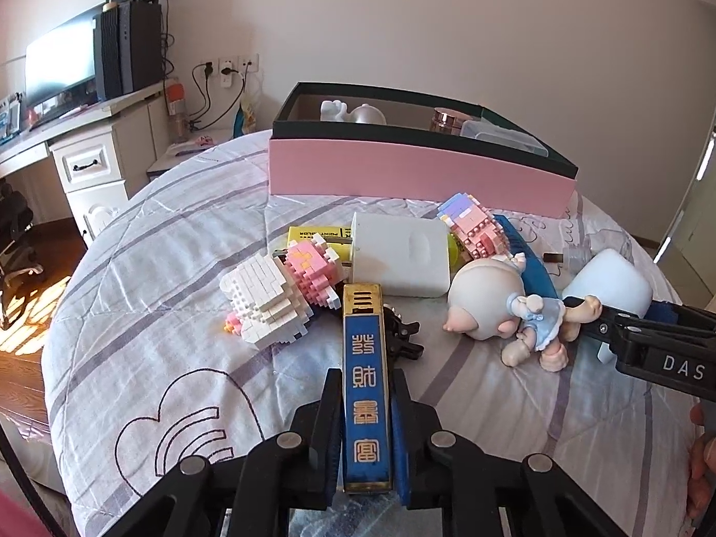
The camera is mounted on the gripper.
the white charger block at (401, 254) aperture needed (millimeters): 49
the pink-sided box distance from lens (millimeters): 226
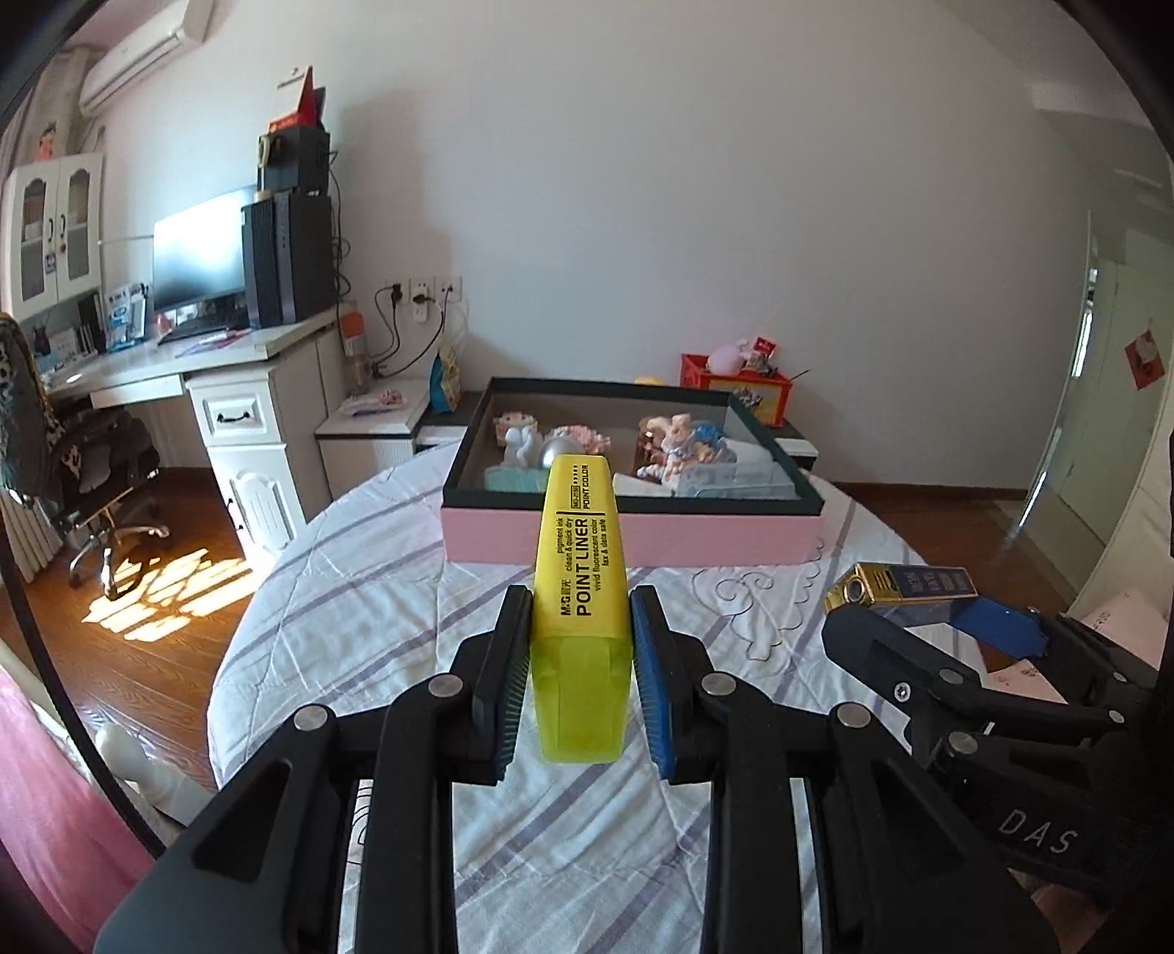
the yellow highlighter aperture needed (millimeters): 24
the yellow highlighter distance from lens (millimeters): 108
